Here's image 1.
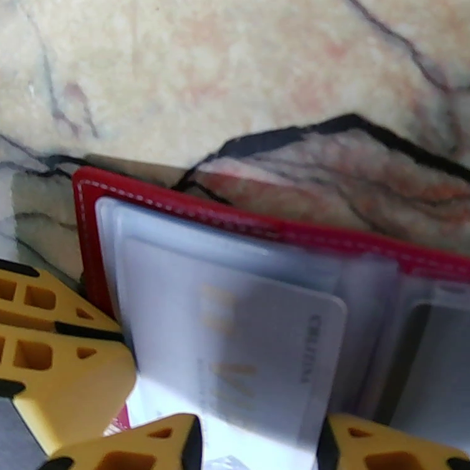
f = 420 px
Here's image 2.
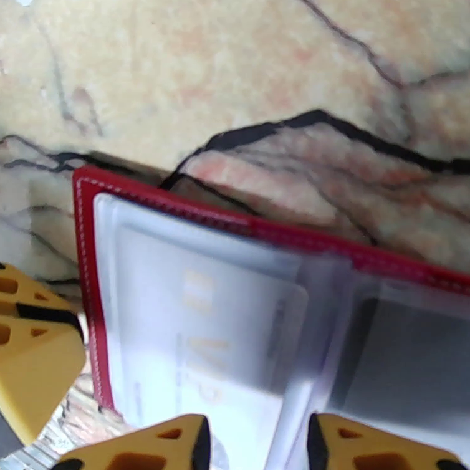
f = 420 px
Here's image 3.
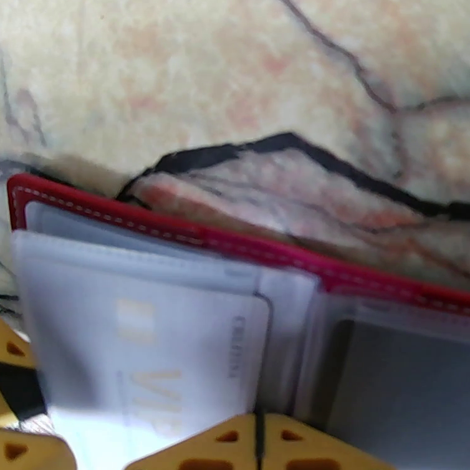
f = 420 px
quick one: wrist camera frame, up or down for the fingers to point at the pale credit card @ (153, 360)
Up.

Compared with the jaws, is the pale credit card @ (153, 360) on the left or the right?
Hmm, left.

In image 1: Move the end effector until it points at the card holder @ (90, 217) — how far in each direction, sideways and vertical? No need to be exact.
Shift 0.05 metres left and 0.03 metres up.

